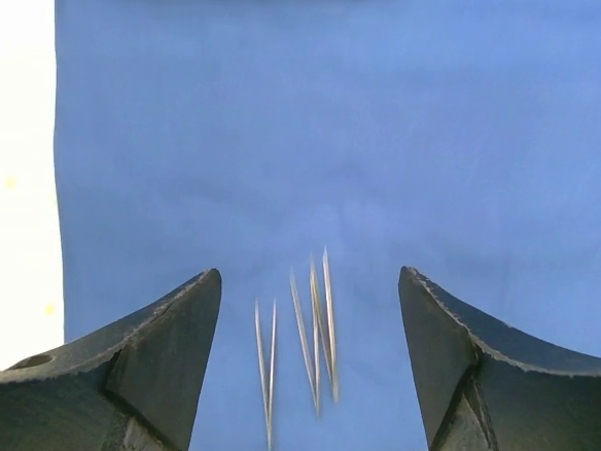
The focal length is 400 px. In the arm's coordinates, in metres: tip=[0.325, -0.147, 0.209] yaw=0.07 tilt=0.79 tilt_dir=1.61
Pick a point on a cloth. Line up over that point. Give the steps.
Cloth: at (446, 116)
Where the gripper would land: (313, 223)
Error right in the picture ≈ 0.114 m
Error up in the picture ≈ 0.091 m
Picture right, in the arm's axes = (cos(yaw), sin(yaw)) = (cos(0.07), sin(0.07)) = (0.998, 0.070)
Picture up, in the arm's axes = (-sin(yaw), cos(yaw)) = (-0.070, 0.998)
Move = error right × picture right + error up × picture up = 0.114 × (0.998, 0.070) + 0.091 × (-0.070, 0.998) = (0.107, 0.099) m
Target = tip + move = (0.325, -0.147) + (0.107, 0.099) = (0.432, -0.048) m
Distance to move = √(0.107² + 0.099²) = 0.146 m
Lined up already (within 0.02 m)? 0.146 ≥ 0.02, so no
